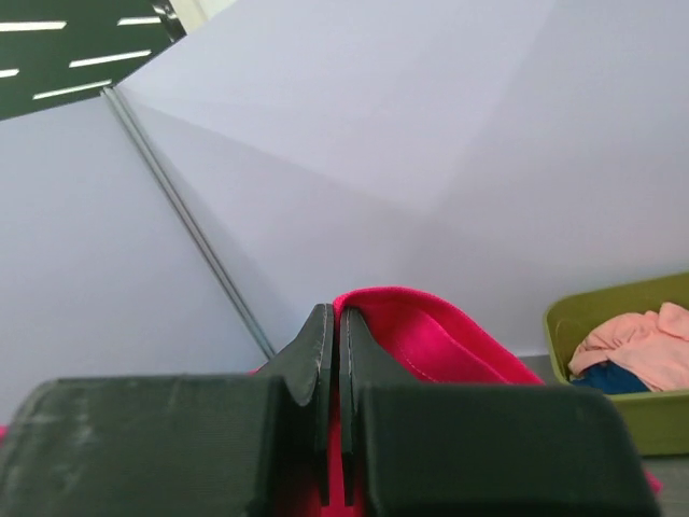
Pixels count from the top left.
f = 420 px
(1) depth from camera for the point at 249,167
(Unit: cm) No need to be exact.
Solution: 101 cm.
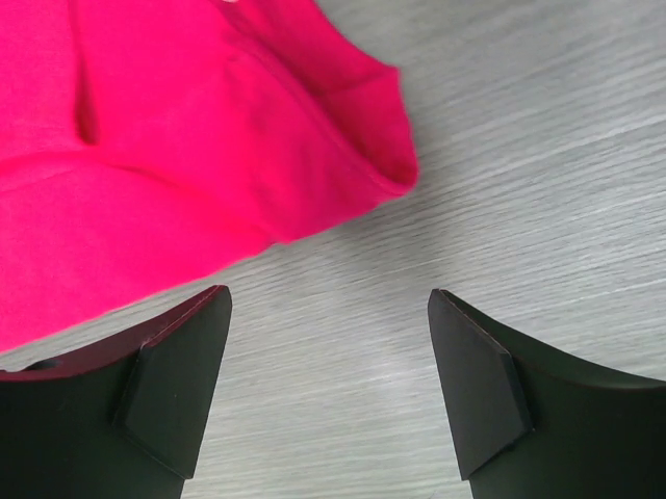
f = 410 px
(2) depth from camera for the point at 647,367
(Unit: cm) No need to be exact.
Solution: 18 cm.
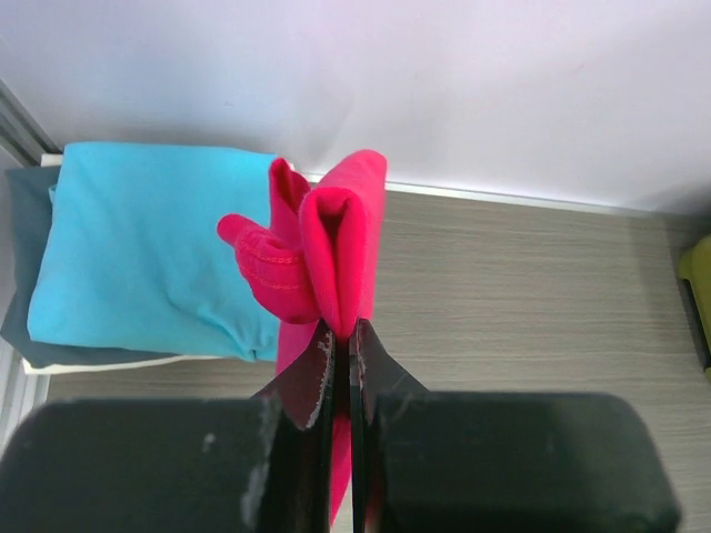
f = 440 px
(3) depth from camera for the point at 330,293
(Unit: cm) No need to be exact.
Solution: 12 cm.
